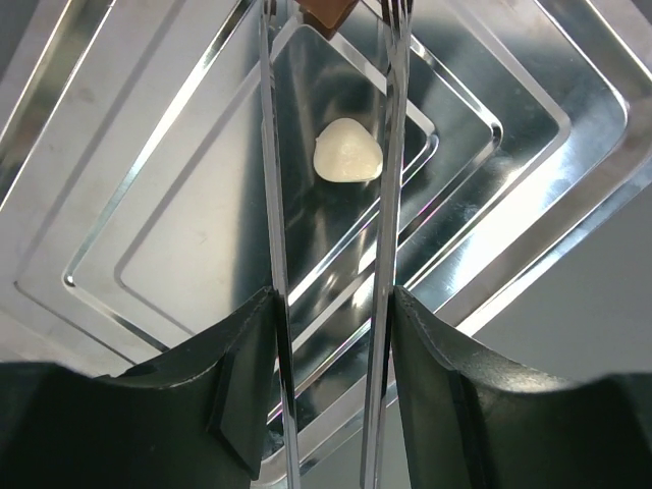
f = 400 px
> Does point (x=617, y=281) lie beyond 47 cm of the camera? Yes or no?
no
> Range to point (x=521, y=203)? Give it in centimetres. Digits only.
20.0
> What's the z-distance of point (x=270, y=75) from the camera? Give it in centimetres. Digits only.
18.4
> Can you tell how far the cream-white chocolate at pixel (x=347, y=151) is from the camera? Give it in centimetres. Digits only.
18.7
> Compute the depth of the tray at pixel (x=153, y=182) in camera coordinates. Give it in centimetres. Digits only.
20.5
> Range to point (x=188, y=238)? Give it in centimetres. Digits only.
21.6
